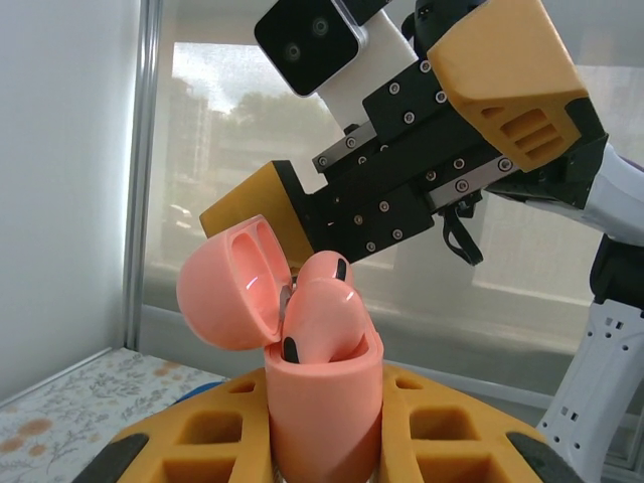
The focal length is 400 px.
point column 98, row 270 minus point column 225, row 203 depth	654 mm
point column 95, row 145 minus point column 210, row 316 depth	686 mm
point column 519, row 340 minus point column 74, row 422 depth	163 mm
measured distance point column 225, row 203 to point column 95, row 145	726 mm
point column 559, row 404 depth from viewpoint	413 mm
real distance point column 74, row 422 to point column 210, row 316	700 mm
